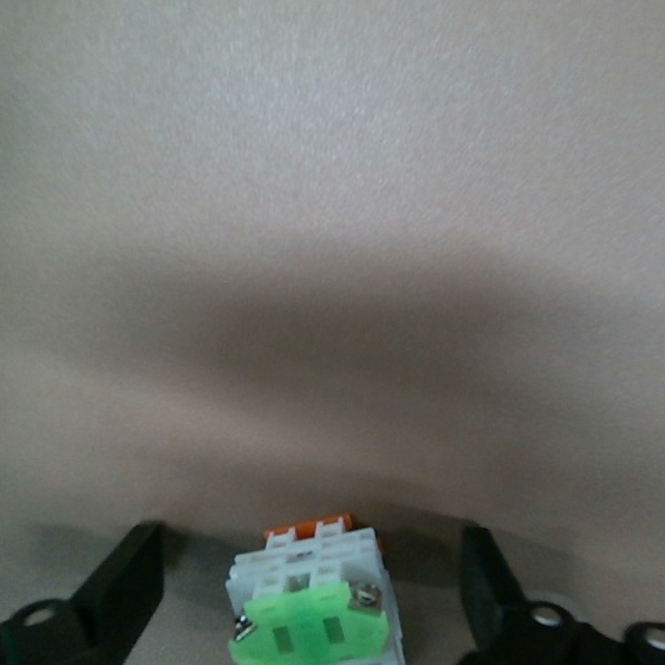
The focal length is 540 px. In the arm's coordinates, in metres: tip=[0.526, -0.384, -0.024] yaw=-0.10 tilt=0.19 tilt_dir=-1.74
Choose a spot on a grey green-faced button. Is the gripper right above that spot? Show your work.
Grey green-faced button: at (313, 622)
Where the gripper would land: (312, 541)
Gap right in the image ≈ 0.003 m
Gap up in the image ≈ 0.008 m (measured parallel to the ground, though from here the point appears below the landing spot)
Image right, in the arm's axes = (cos(yaw), sin(yaw)) = (cos(-0.10), sin(-0.10)) = (0.995, -0.100)
Image up, in the arm's axes = (-sin(yaw), cos(yaw)) = (0.100, 0.995)
Move = gap right × image right + gap up × image up = 0.003 × (0.995, -0.100) + 0.008 × (0.100, 0.995) = (0.004, 0.008) m
Goal = tip + move = (0.526, -0.384) + (0.004, 0.008) = (0.530, -0.376) m
Length of the move = √(0.004² + 0.008²) = 0.009 m
Lined up (within 0.02 m)? 0.009 < 0.02, so yes
